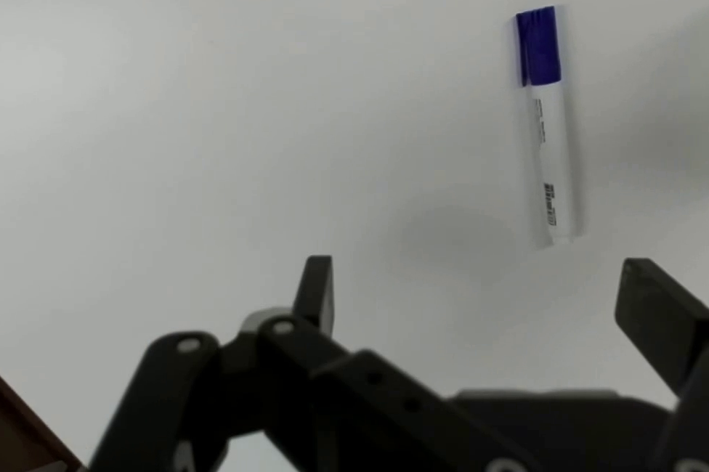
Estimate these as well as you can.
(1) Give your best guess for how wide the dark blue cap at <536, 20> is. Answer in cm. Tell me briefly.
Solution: Edge to edge, the dark blue cap at <536, 20> spans 2 cm.
